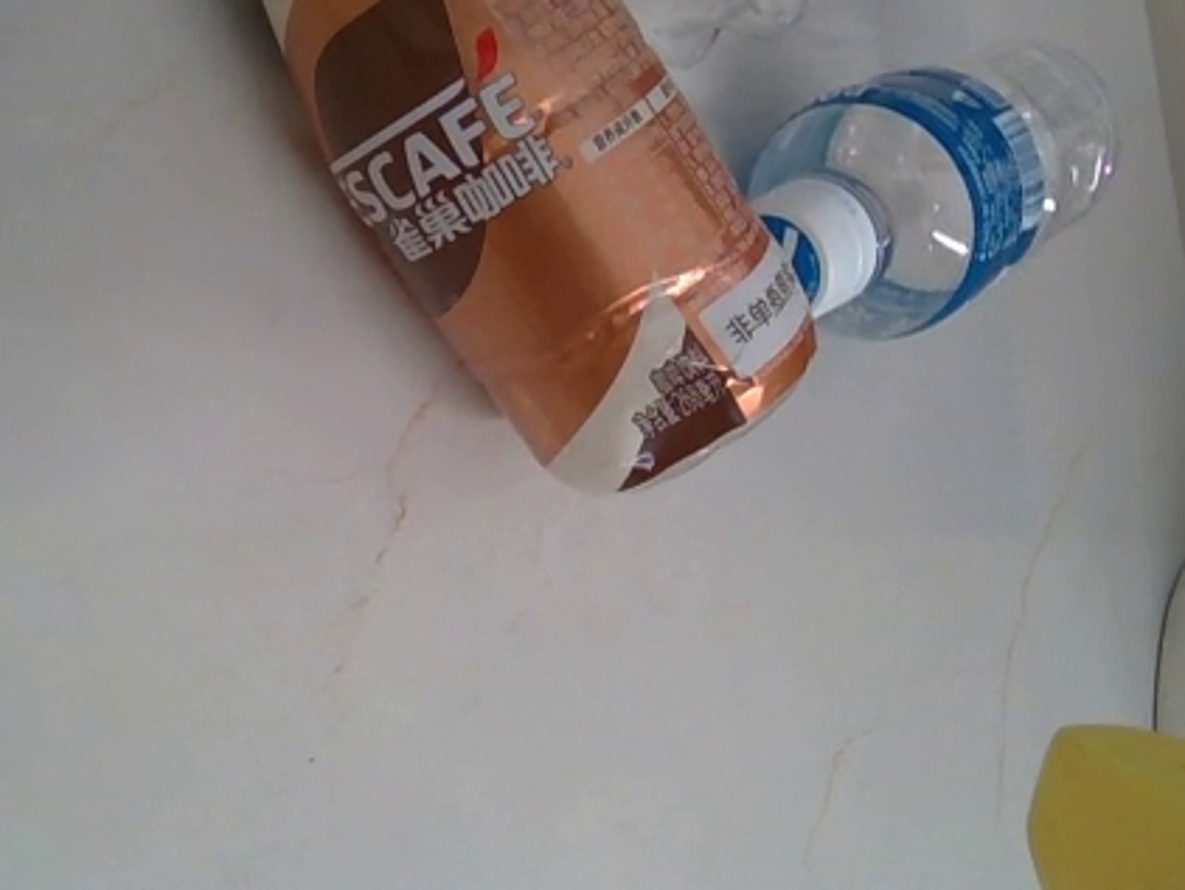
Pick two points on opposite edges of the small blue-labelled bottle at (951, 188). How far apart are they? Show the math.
True size ≈ 5.7 cm
Opposite edges: (888, 73), (1001, 277)
Size in the image = √((1001 - 888)² + (277 - 73)²) = 233 px
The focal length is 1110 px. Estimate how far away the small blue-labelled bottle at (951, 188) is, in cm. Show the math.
Depth = focal length × true size / size in the image = 1110 × 5.7 / 233 = 27.2 cm
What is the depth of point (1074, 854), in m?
0.088
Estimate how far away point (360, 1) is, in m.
0.173
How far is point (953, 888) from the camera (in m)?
0.333
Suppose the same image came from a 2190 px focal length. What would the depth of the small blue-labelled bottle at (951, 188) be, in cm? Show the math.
Depth = focal length × true size / size in the image = 2190 × 5.7 / 233 = 53.6 cm
